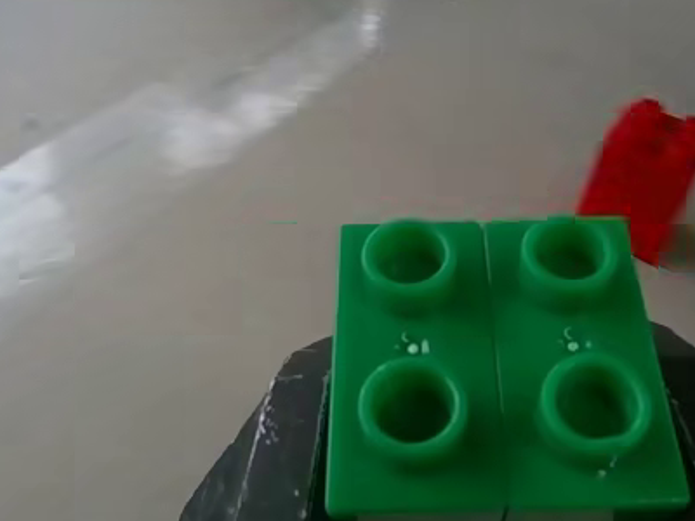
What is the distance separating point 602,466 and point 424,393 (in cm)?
1.8

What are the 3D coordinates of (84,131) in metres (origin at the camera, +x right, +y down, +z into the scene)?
(-0.105, -0.052, 0.288)

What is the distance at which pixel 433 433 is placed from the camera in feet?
0.224

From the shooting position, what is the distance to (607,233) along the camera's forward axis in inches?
2.96

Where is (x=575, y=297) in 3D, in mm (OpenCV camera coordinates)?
(24, 4, 70)

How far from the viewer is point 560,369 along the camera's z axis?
2.55 inches

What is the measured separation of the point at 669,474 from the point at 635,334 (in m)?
0.015

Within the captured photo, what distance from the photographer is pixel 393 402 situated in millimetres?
67

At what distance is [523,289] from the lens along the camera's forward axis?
0.073m

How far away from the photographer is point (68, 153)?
276 mm

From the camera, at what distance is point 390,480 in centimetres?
6.3

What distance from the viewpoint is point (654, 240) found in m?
0.213

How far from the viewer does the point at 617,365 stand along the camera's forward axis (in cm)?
6.5

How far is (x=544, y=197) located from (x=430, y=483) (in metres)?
0.199

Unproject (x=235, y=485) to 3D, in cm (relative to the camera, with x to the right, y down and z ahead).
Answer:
(-1.1, 2.1, 6.5)

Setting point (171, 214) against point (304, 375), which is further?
point (171, 214)

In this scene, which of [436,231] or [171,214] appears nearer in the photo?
[436,231]

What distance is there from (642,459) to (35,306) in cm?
19.4

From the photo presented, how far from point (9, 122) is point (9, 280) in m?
0.101

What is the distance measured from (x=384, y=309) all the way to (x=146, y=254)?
0.169 meters

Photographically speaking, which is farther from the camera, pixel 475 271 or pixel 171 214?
pixel 171 214
